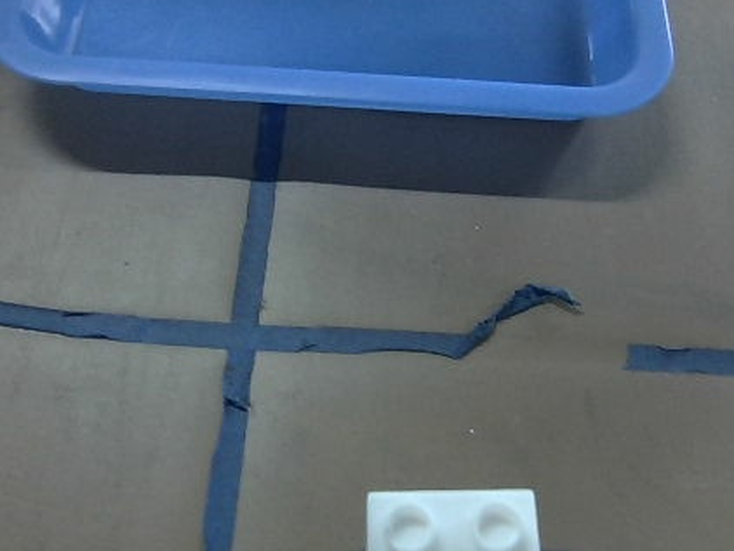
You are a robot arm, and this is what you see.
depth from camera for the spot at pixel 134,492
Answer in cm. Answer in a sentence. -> In this image, the depth of the spot at pixel 134,492 is roughly 25.3cm.
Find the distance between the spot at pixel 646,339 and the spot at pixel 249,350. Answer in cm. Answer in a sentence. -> The actual distance between the spot at pixel 646,339 and the spot at pixel 249,350 is close to 14.0cm.
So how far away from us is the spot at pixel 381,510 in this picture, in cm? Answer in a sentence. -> Along the camera's viewing axis, the spot at pixel 381,510 is 14.6cm out.
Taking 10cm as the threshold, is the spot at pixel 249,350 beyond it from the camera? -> yes
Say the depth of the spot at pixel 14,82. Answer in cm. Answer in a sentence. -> The spot at pixel 14,82 has a depth from the camera of 33.7cm.
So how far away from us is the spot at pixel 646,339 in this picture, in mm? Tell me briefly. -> The spot at pixel 646,339 is at a depth of 282mm.
